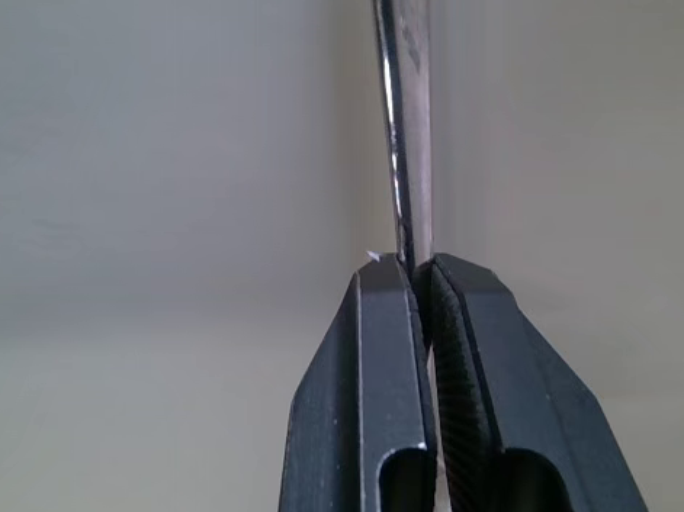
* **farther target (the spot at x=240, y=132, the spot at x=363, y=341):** the spot at x=240, y=132
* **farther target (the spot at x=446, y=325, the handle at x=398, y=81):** the handle at x=398, y=81
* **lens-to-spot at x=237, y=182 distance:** 11.7 centimetres
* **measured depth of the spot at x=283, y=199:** 11.6 centimetres
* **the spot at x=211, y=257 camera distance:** 11.8 centimetres
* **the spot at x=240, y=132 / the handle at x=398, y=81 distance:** 3.5 centimetres
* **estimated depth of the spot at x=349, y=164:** 11.2 centimetres
